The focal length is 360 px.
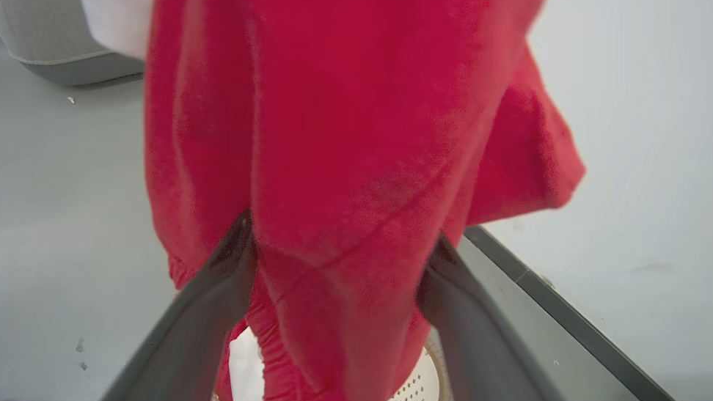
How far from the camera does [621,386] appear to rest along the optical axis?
573 mm

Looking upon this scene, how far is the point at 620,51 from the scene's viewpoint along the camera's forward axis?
1.517ft

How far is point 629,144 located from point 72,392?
76.6cm

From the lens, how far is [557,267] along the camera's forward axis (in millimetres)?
611

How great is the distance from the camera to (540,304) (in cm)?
65.6

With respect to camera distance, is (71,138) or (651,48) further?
(71,138)

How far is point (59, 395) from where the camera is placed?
1.317 ft

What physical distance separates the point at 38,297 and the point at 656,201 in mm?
849

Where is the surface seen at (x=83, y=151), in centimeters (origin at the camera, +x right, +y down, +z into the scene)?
(-50.7, -9.3, 62.1)

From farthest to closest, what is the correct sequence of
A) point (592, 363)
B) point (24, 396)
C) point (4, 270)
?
point (592, 363) > point (4, 270) > point (24, 396)

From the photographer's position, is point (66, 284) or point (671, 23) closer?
point (671, 23)

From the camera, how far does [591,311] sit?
0.58m

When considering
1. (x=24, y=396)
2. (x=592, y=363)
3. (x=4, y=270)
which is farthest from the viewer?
(x=592, y=363)

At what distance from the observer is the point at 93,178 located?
1.946 feet

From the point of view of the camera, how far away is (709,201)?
432 mm

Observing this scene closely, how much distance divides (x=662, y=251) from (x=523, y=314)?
24.9 centimetres

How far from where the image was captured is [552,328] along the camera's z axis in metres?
0.65

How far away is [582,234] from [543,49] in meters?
0.27

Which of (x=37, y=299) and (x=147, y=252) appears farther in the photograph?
(x=147, y=252)

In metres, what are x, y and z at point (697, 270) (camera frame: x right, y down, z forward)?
(0.399, 0.082, 0.459)

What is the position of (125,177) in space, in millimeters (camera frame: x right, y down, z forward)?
(-424, -44, 622)

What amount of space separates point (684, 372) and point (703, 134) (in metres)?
0.31

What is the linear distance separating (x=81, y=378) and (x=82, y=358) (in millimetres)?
32
